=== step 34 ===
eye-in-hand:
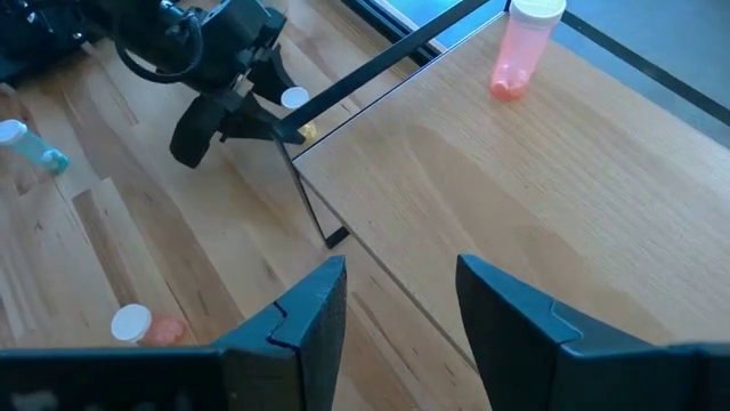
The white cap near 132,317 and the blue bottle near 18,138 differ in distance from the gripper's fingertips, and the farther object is the blue bottle.
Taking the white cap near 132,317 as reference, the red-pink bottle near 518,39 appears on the right side in the photo.
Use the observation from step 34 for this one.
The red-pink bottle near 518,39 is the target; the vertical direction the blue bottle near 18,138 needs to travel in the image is up.
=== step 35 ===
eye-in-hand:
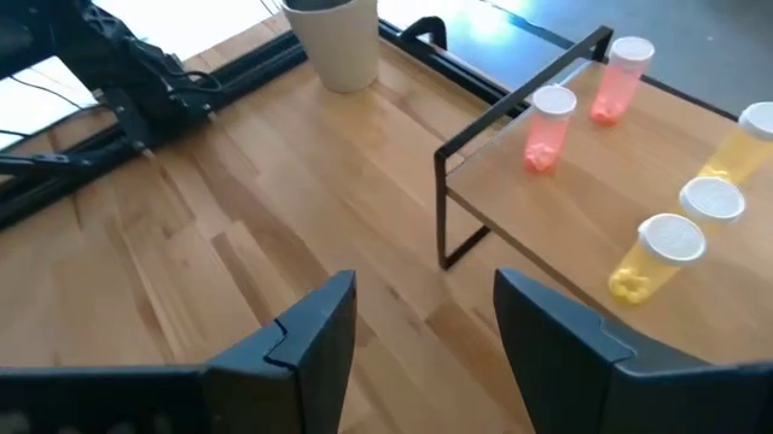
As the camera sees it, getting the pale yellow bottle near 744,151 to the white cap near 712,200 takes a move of 49mm to the left, 31mm down and 37mm back.
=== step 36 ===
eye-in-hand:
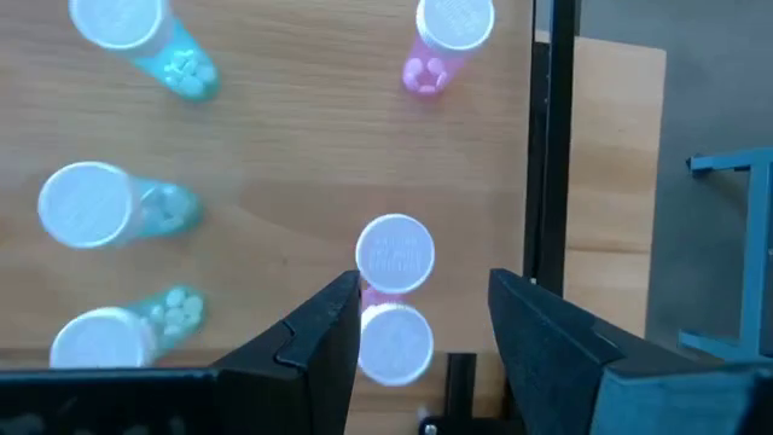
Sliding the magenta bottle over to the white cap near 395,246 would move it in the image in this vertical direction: down.
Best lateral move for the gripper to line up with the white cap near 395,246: left.
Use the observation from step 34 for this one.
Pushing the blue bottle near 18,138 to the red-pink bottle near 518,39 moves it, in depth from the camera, closer
